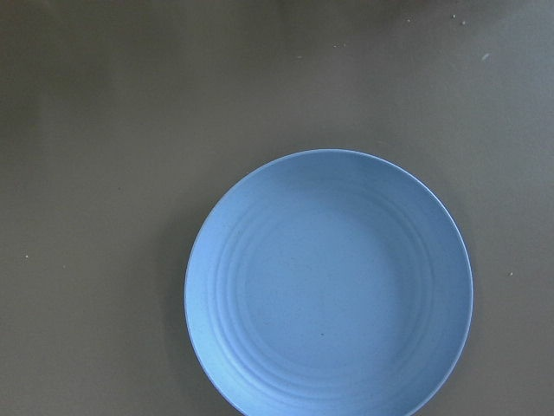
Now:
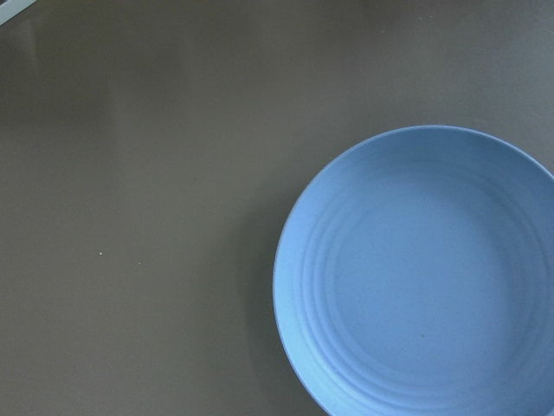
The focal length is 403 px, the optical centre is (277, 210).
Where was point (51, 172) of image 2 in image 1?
out of view
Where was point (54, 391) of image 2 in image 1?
out of view
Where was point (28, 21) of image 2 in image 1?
out of view
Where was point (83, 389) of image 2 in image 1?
out of view
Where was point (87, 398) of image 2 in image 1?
out of view
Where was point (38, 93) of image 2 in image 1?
out of view
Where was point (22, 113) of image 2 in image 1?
out of view
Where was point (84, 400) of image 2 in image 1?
out of view
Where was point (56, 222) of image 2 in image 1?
out of view
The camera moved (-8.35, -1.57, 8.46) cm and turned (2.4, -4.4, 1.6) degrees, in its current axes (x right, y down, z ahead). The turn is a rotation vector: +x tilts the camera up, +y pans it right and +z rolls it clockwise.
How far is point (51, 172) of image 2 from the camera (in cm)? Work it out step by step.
In image 1: out of view, so can't triangulate
Depth by eye ≈ 25.8 cm
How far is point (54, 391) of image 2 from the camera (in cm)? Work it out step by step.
In image 1: out of view, so can't triangulate
Depth by eye ≈ 25.0 cm
